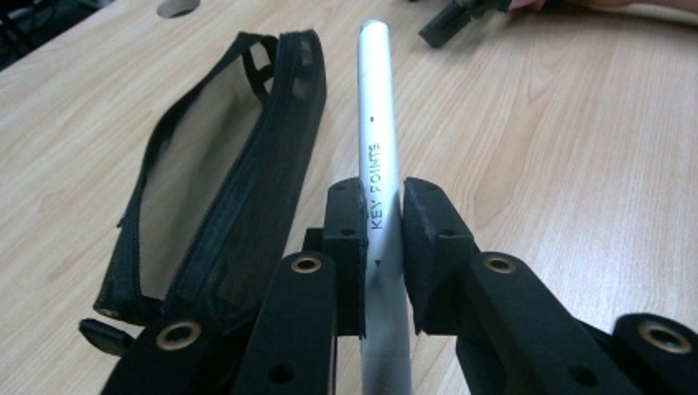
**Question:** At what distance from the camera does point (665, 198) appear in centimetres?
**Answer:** around 23 centimetres

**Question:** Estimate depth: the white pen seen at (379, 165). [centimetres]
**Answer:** around 11 centimetres

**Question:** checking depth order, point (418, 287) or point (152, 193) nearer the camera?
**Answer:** point (418, 287)

